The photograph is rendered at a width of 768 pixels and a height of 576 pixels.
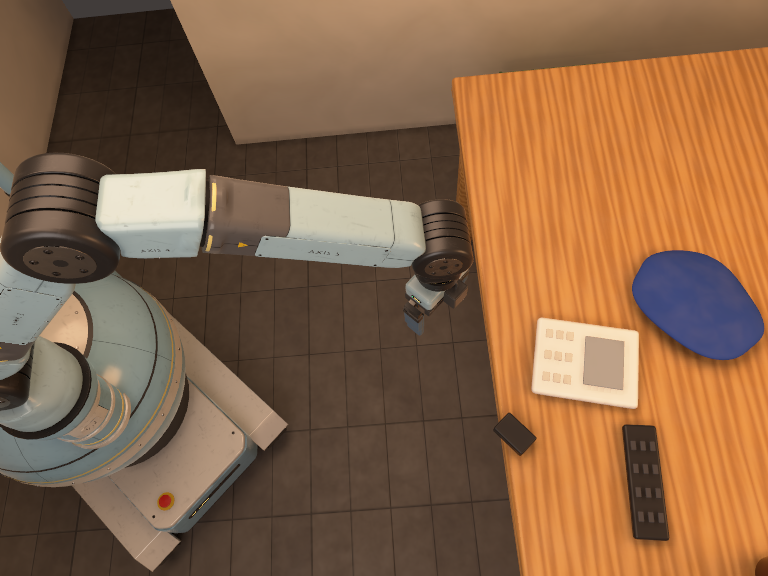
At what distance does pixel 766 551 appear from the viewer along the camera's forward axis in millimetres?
1056

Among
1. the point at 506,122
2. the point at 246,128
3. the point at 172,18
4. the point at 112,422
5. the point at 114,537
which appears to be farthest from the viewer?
the point at 172,18

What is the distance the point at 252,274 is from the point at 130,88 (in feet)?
3.54

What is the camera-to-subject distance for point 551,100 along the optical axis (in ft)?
4.89

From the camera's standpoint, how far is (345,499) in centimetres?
184.5

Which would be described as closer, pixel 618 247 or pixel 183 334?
pixel 618 247

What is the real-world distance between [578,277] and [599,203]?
193mm

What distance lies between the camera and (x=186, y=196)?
0.66 metres

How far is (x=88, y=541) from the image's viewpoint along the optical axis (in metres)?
1.84

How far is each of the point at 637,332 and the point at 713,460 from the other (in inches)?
10.48

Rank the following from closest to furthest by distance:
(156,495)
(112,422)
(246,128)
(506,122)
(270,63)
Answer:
(112,422) → (506,122) → (156,495) → (270,63) → (246,128)

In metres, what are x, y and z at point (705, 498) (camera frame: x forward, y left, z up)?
(1.098, -0.576, -0.377)

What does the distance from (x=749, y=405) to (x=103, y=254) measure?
1.14 meters

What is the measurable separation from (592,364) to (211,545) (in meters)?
1.27

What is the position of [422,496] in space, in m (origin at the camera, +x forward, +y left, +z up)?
(1.834, -0.115, -0.624)

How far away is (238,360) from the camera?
2052 mm

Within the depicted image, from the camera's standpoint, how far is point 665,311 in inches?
47.84

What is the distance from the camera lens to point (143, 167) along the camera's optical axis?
2.41 meters

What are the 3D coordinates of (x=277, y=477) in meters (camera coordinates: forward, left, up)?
(1.885, 0.328, -0.583)

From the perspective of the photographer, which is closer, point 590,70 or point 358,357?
point 590,70

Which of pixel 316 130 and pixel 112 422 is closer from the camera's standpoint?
pixel 112 422

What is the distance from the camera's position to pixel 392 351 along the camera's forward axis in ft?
6.66

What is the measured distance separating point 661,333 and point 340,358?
1.07 m
